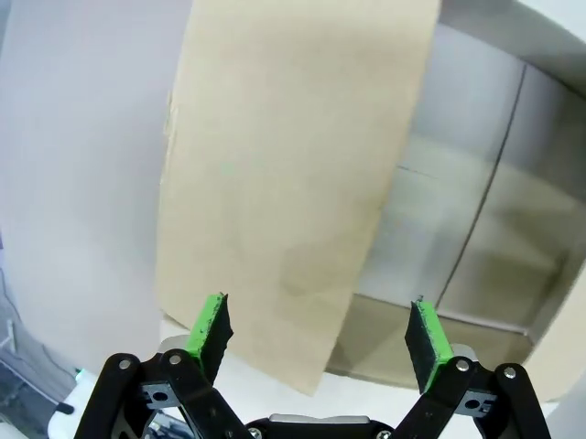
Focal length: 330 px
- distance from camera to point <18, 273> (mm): 396
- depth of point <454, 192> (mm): 258
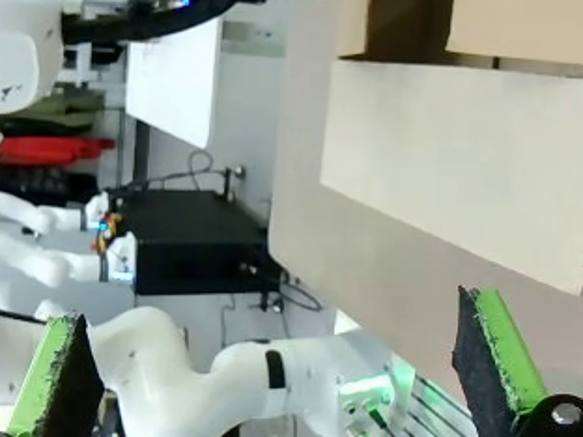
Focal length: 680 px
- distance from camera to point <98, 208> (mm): 2914
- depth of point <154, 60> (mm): 2029
